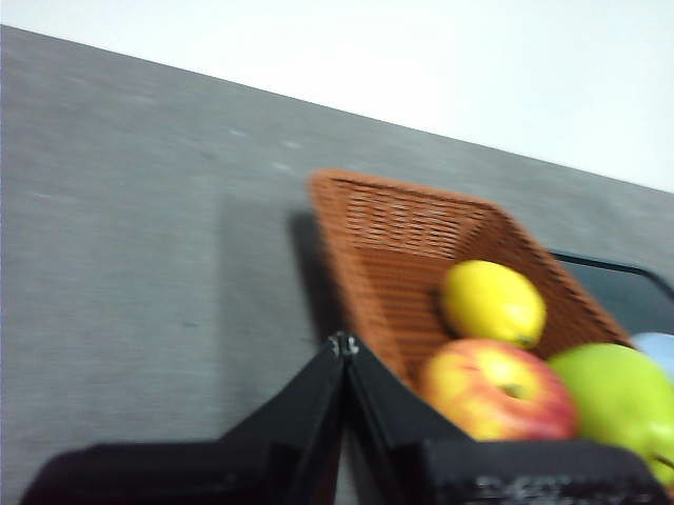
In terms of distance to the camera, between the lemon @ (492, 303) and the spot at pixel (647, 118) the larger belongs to the spot at pixel (647, 118).
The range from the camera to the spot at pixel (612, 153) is 0.936 m.
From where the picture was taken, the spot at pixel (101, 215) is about 0.352 m away.
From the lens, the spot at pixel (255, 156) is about 0.522 m away.
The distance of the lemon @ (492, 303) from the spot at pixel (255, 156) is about 0.319 m.
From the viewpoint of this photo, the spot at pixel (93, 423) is 0.221 m away.
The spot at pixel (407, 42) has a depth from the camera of 0.736 m.
